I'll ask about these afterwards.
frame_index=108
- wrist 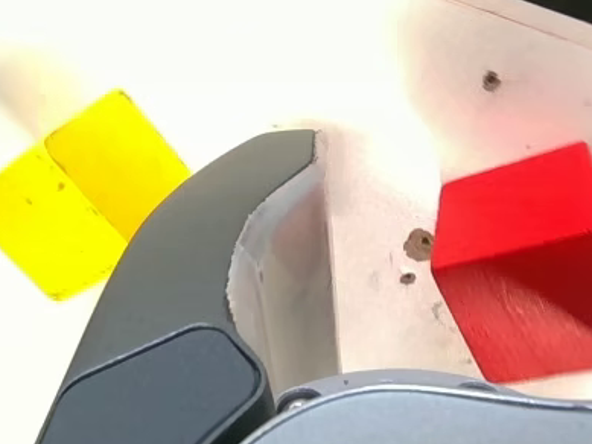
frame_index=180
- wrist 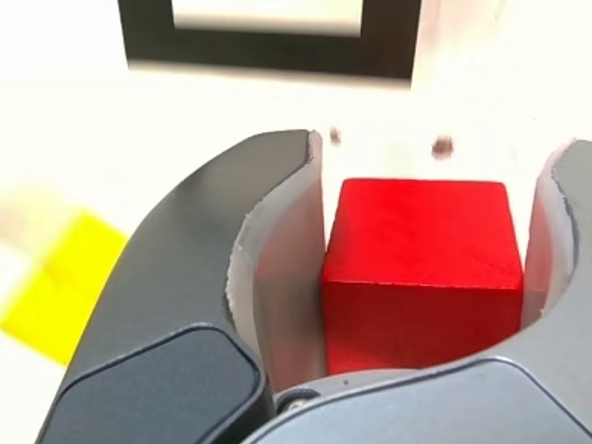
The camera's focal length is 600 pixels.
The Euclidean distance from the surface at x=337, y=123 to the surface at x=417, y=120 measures 28 mm.
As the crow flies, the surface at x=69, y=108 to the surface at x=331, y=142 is 96 mm.
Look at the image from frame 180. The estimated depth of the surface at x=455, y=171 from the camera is 215 mm.
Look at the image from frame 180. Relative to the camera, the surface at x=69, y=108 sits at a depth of 218 mm.
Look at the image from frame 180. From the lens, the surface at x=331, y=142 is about 213 mm away.
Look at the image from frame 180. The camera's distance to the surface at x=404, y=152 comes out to 212 mm.
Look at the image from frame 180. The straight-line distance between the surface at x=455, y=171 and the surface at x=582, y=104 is 48 mm.
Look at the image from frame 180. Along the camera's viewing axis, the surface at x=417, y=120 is 205 mm out.
